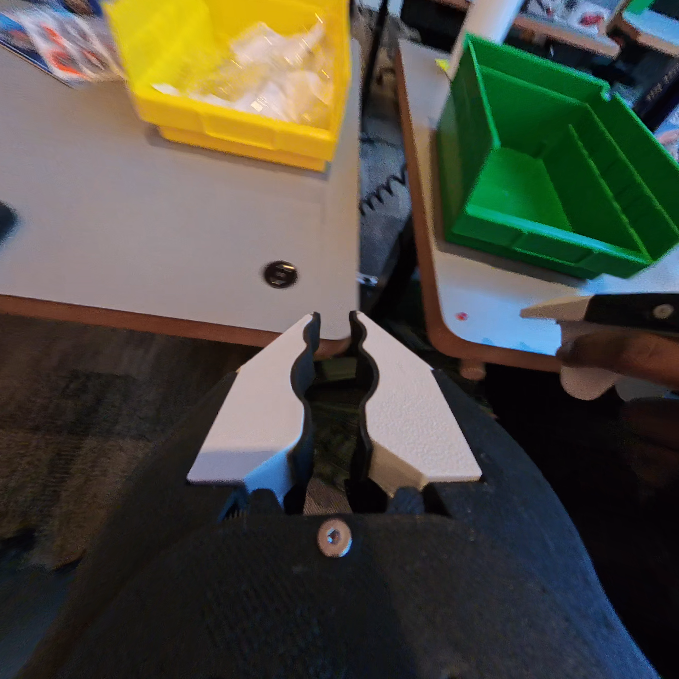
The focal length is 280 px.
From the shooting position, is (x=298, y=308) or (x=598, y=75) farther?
(x=598, y=75)

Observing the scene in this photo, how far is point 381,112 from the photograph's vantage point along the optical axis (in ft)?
6.71

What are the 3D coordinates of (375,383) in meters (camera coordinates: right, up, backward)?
(0.011, -0.014, -0.090)

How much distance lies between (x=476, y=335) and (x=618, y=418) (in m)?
0.22

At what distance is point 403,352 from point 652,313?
0.16 metres

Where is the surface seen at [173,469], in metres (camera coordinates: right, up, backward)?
(-0.038, -0.030, -0.065)

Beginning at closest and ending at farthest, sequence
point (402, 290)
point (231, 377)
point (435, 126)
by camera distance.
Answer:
1. point (231, 377)
2. point (435, 126)
3. point (402, 290)

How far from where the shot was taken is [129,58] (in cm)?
26.7

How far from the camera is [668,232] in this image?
0.27 meters

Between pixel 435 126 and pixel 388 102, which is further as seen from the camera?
pixel 388 102

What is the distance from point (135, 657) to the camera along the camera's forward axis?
0.126ft

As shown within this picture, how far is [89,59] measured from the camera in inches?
14.72

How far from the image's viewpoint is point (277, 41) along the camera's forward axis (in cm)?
32.8

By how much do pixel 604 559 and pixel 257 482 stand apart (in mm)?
433

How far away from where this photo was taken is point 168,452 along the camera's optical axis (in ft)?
0.23

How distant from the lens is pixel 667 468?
17.8 cm

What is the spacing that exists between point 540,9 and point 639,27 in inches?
19.82
